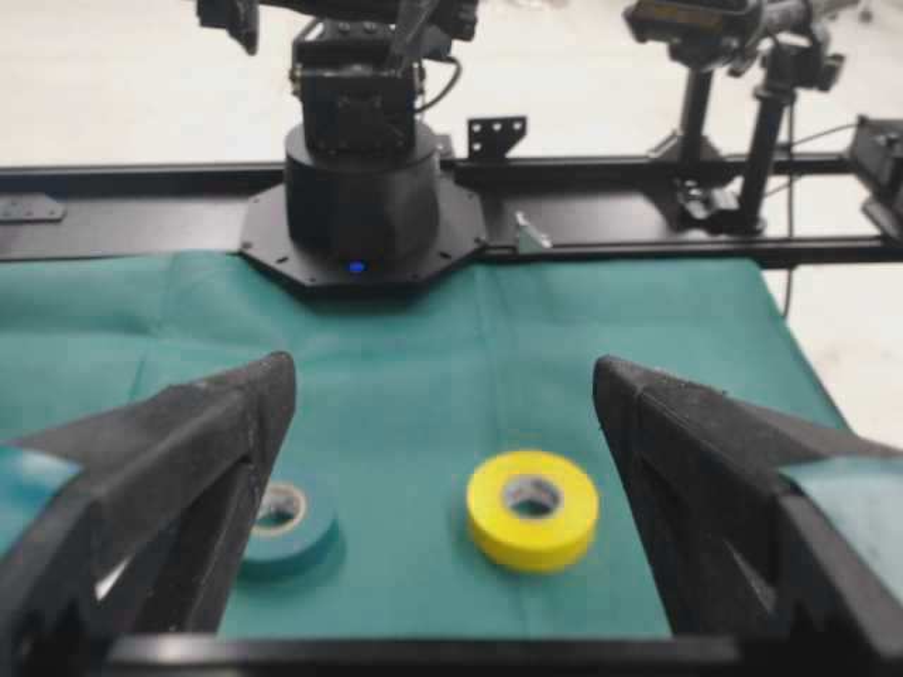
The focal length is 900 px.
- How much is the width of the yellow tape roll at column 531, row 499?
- About 7.5 cm
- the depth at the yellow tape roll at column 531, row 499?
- About 53.3 cm
